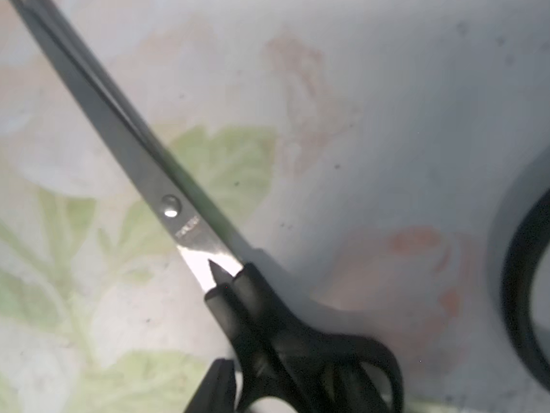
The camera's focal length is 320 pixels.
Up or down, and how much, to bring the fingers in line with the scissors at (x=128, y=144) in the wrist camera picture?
Up: 0.056 m.
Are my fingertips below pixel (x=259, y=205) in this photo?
Yes.
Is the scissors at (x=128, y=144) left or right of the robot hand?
Left.
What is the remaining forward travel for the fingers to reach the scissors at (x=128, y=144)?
0.022 m.
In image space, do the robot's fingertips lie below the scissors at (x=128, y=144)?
Yes.
